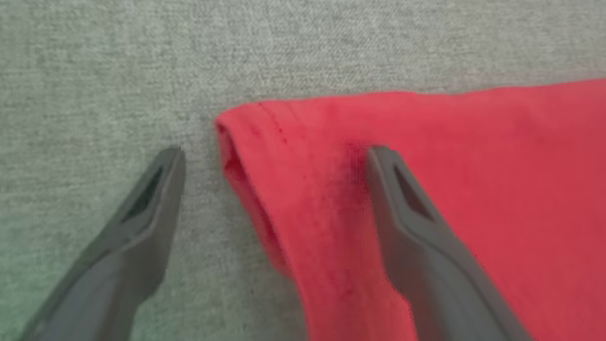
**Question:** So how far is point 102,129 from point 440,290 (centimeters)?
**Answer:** Around 7.5 centimeters

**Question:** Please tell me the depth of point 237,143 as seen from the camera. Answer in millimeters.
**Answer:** Around 103 millimeters

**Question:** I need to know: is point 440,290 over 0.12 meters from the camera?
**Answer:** No

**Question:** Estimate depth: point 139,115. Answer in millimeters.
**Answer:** Around 100 millimeters

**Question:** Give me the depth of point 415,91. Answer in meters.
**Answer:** Around 0.133 meters

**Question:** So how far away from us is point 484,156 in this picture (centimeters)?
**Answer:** Around 13.5 centimeters

